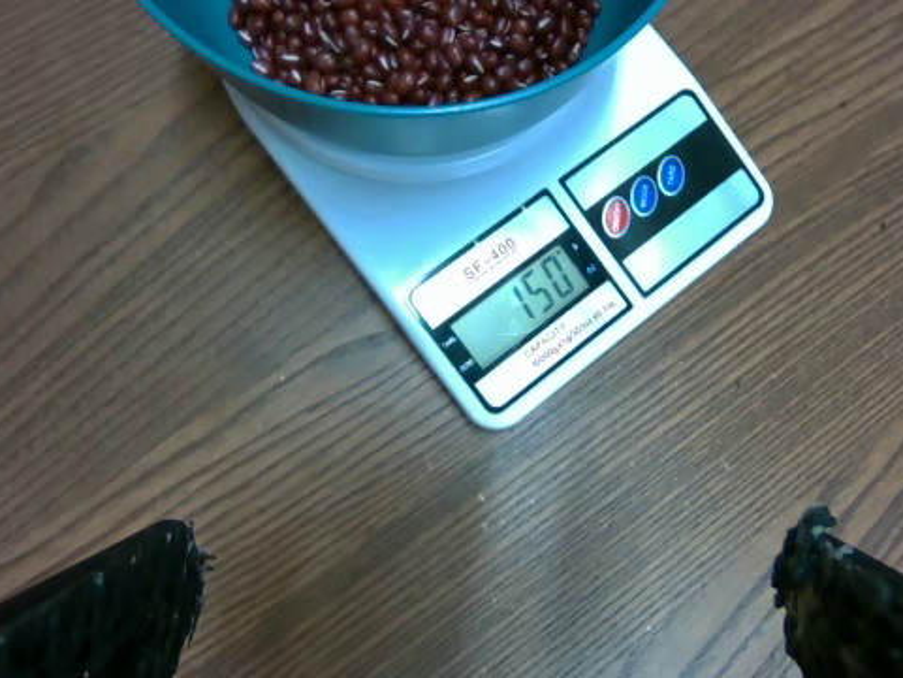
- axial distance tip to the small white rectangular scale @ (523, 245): 14.9 centimetres
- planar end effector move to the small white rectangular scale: right by 0.9 centimetres, up by 0.4 centimetres
